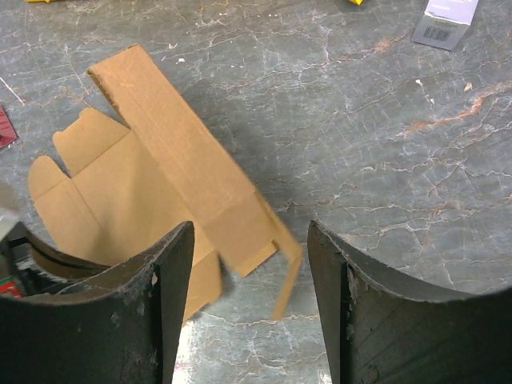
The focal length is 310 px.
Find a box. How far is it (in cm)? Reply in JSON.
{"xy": [445, 22], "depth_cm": 29.8}
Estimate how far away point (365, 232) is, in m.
0.30
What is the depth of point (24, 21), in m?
0.42
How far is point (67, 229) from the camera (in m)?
0.34
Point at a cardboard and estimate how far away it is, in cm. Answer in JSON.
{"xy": [150, 176], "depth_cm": 34.2}
